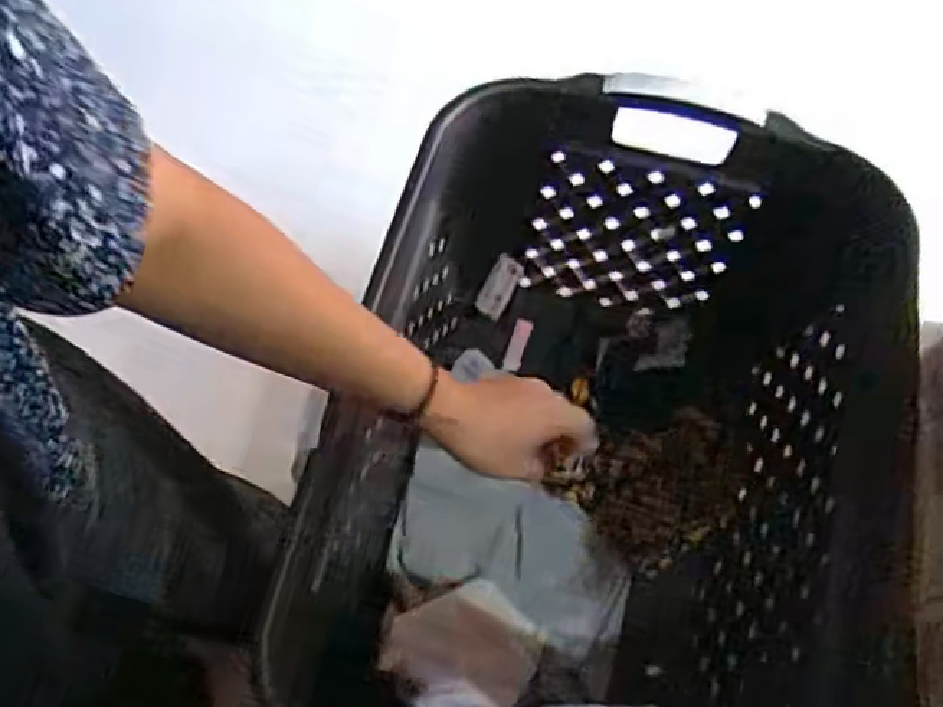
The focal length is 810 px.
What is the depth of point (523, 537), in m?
0.710
